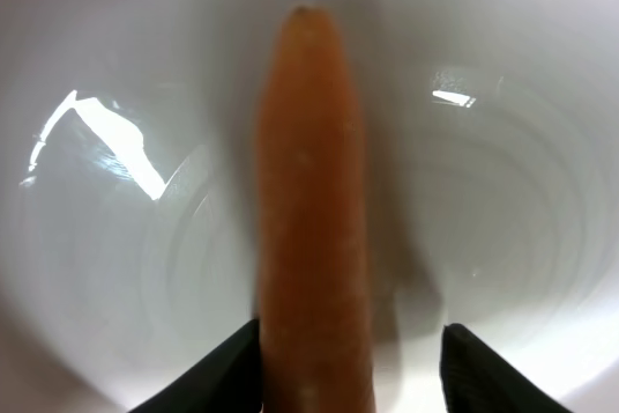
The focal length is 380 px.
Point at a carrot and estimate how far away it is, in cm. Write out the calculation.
Position in the image: (313, 284)
Edge pixels: (260, 213), (364, 209)
Size in the image = sqrt((364 - 260)**2 + (213 - 209)**2) = 104 px
Actual size ~ 2.1 cm
Depth = focal length * actual size / size in the image = 380 * 2.1 / 104 = 7.7 cm
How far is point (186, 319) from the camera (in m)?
0.09
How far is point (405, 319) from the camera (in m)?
0.10
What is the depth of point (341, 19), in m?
0.06
